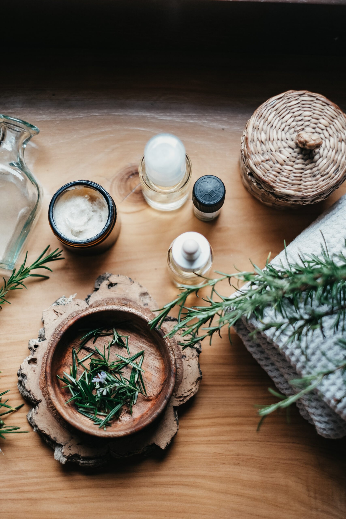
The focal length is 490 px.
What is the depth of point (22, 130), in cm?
46.7
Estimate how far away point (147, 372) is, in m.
0.44
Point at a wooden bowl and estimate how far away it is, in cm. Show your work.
Location: (137, 342)
Edge pixels: (53, 340), (172, 391)
Size in pixels = √((172 - 53)² + (391 - 340)²) = 129 px
Physical size ≈ 11.4 cm
Distance = focal length · physical size / size in pixels = 490 · 11.4 / 129 = 43.3 cm
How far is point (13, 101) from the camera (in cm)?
48.9
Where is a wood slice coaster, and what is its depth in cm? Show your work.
Location: (48, 413)
Edge pixels: (87, 466), (119, 274)
Size in pixels = √((119 - 87)² + (466 - 274)²) = 195 px
Physical size ≈ 17.2 cm
Distance = focal length · physical size / size in pixels = 490 · 17.2 / 195 = 43.2 cm
